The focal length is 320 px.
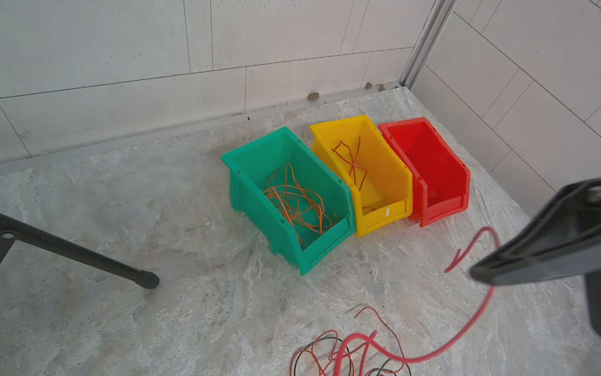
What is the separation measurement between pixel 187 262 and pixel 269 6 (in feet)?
1.274

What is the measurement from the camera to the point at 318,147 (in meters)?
0.509

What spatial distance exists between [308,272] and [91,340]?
254 millimetres

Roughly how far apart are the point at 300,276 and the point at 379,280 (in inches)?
4.77

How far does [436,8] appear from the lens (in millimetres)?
716

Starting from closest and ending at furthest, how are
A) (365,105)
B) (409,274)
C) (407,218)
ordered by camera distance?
(409,274)
(407,218)
(365,105)

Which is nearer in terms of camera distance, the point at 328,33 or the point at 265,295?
the point at 265,295

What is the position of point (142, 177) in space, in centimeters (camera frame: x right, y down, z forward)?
(-22.4, -1.1, 48.7)

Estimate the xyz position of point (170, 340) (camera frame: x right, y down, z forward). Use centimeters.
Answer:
(-14.5, 16.3, 36.1)

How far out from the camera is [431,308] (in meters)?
0.442

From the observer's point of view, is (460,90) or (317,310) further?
(460,90)

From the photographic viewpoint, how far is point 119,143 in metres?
0.515

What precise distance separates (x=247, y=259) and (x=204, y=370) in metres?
0.136

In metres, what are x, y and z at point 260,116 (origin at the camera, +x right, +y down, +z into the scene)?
(-0.071, -0.121, 0.619)

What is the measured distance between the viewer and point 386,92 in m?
0.767

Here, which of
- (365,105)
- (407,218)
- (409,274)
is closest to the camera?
(409,274)

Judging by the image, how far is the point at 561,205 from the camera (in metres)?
0.108

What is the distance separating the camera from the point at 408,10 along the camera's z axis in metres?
0.684

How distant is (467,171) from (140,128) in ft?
1.816

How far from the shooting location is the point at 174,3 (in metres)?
0.467

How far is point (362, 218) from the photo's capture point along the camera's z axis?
18.09 inches

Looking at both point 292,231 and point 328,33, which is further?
point 328,33

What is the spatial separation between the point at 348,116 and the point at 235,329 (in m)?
0.463
